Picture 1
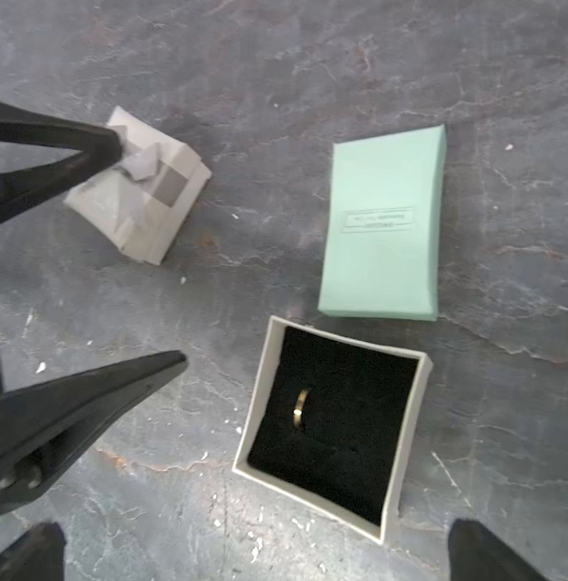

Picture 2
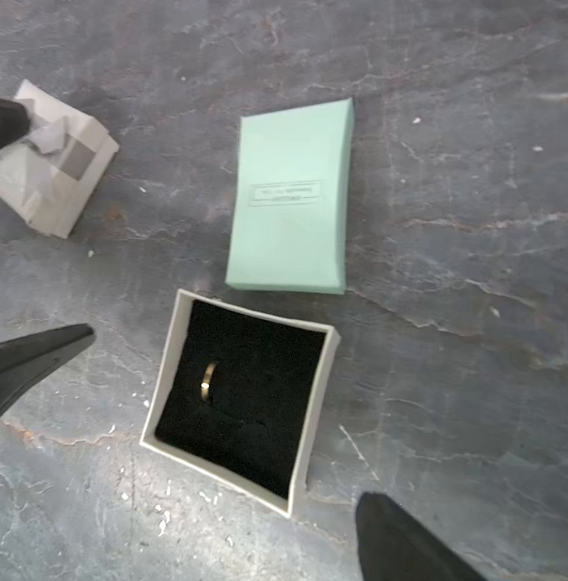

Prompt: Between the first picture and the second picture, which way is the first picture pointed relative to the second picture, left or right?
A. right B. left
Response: B

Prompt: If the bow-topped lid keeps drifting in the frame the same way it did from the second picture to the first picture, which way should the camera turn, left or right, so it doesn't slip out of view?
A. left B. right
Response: B

